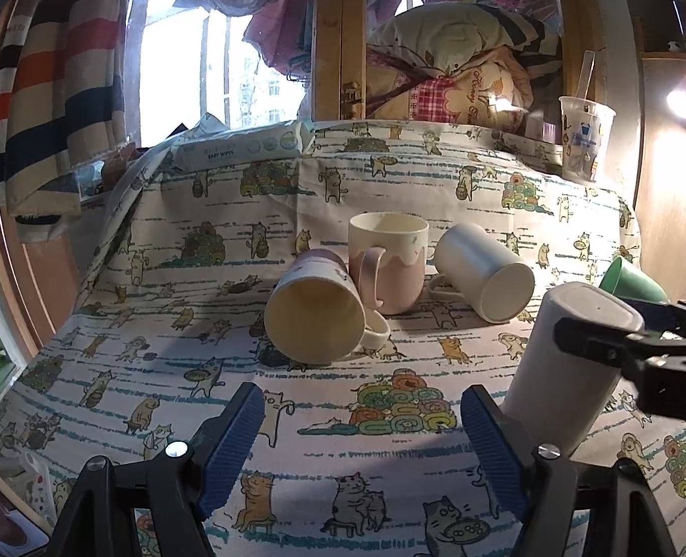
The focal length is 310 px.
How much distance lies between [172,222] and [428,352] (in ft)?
1.35

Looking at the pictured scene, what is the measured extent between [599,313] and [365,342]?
0.594 ft

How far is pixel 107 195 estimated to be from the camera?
1.387 feet

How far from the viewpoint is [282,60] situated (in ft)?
2.65

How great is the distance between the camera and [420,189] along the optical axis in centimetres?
42.6

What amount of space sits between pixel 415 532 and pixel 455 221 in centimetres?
40.9

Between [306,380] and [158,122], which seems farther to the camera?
[158,122]

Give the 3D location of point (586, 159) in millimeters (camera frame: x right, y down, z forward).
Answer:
(418, -222, 389)

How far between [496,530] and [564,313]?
12.9cm

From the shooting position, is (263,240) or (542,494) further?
(263,240)

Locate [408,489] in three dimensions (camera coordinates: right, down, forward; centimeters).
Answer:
(3.7, 12.2, 14.7)

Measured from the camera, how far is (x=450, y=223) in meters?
0.44

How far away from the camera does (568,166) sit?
425mm

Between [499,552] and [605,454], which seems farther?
[605,454]

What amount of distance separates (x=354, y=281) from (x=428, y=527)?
20.8 cm

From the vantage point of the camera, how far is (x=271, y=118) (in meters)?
1.56

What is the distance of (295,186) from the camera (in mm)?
426

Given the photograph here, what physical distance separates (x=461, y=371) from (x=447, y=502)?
121 mm

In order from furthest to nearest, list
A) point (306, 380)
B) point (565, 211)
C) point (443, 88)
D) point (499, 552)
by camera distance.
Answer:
point (443, 88), point (565, 211), point (306, 380), point (499, 552)

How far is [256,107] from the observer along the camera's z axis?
4.993 ft

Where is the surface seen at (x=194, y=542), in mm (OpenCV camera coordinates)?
(-31, 51, 39)

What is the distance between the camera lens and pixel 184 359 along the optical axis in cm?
25.9

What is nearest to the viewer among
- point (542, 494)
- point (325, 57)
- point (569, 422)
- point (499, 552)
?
point (542, 494)
